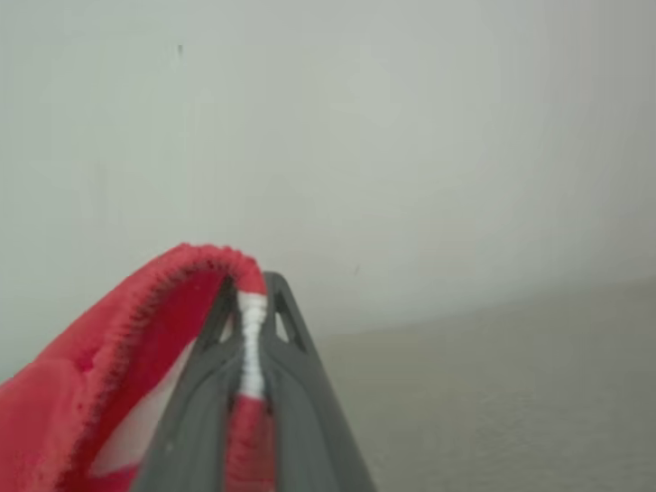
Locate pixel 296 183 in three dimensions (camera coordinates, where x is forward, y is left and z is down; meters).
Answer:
(0.500, 0.036, -0.069)

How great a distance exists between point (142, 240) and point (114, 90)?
15.2 cm

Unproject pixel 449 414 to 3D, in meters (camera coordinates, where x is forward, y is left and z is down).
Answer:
(0.337, -0.089, 0.125)

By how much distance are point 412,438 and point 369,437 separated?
29 millimetres

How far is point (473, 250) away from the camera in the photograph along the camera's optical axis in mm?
622

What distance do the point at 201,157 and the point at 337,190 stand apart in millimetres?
160

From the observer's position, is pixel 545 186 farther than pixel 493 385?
Yes

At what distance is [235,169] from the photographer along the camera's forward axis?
1.535ft

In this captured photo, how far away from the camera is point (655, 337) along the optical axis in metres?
0.463

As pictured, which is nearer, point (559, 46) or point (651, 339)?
point (651, 339)

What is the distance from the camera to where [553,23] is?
0.555 metres

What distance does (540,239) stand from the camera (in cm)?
65.8

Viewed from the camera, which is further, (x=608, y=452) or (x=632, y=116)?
(x=632, y=116)

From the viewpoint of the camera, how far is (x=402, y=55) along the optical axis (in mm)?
500

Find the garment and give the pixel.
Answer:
(64,408)

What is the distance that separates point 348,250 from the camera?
1.813 ft

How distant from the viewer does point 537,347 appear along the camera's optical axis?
43.8 cm

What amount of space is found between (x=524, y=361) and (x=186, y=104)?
39.5cm
